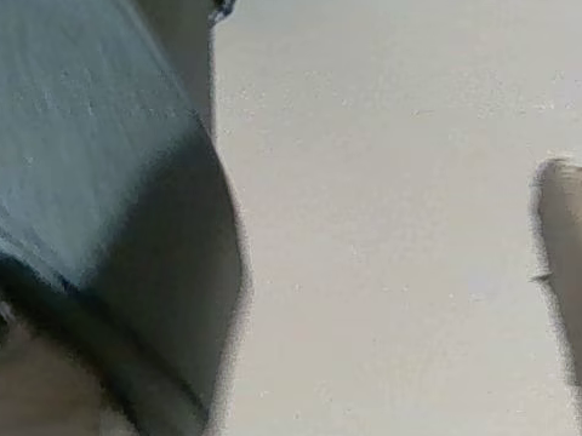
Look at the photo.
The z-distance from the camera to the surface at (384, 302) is 49.3 cm.
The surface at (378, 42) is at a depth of 47.8 cm.
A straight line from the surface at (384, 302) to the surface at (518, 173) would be 11.4 cm long.
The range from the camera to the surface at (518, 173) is 47.6 cm.
